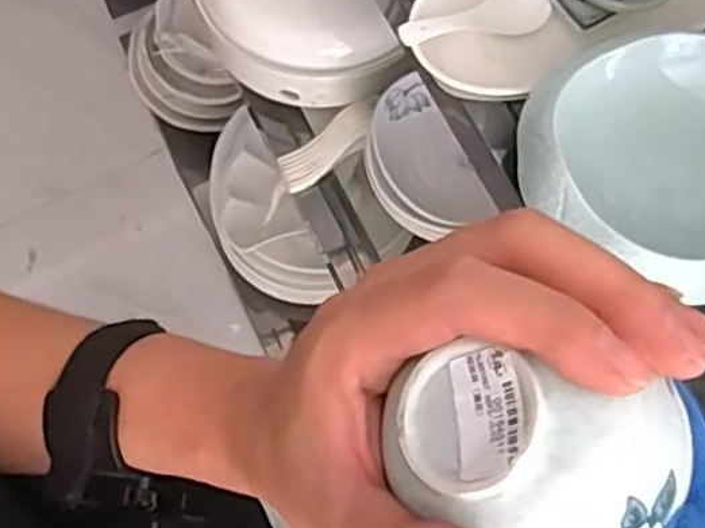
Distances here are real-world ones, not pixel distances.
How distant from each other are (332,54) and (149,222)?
2.594 feet

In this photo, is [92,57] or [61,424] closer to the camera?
[61,424]

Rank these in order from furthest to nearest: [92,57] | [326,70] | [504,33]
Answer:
[92,57] → [326,70] → [504,33]

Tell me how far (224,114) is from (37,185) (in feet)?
1.635

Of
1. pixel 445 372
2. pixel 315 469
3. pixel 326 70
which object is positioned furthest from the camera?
pixel 326 70

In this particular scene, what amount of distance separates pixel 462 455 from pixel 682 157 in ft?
1.331

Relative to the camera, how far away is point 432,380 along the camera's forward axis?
220 mm

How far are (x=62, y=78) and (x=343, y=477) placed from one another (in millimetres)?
1655

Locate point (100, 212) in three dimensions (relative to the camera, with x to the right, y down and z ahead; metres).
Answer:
(-0.505, -0.103, 1.624)

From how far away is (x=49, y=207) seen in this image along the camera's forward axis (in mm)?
1638

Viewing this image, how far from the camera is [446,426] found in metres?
0.215

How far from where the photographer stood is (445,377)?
21.9cm

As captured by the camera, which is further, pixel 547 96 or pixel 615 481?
pixel 547 96

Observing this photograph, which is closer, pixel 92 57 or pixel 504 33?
pixel 504 33

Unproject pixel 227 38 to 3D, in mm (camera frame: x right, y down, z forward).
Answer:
(-144, -259, 934)

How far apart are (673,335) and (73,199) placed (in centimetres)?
157.8

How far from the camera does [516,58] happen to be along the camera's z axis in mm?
634

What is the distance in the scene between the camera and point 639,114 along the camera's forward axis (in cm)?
55.7

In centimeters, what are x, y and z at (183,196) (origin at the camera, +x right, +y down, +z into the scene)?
(-33.3, -13.3, 159.9)

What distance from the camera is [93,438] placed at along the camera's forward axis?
1.037ft

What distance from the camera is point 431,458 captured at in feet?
0.695

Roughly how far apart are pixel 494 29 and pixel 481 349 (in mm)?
469

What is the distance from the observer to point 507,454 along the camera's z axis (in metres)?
0.199
